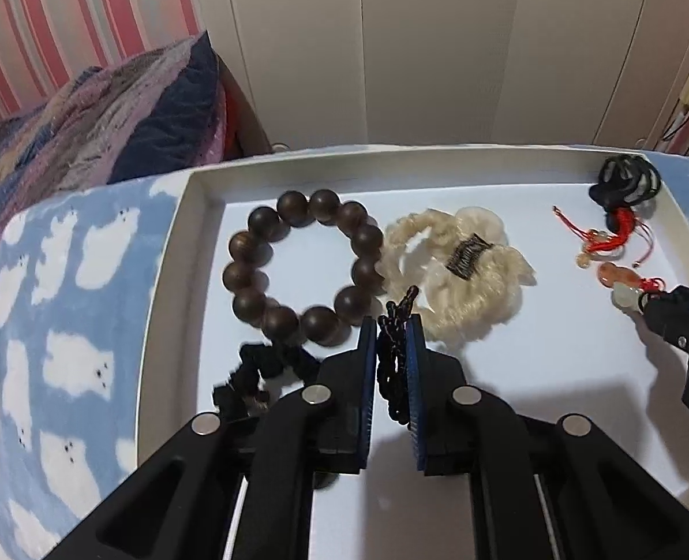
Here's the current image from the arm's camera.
* **z offset point (176, 183) from point (309, 368) (cm):** 8.8
* **more distant of point (431, 165) / point (259, 370):** point (431, 165)
* **point (554, 400) depth (from camera) (cm):** 15.3
* **distance from point (431, 165) to point (309, 368) (cm):** 14.0
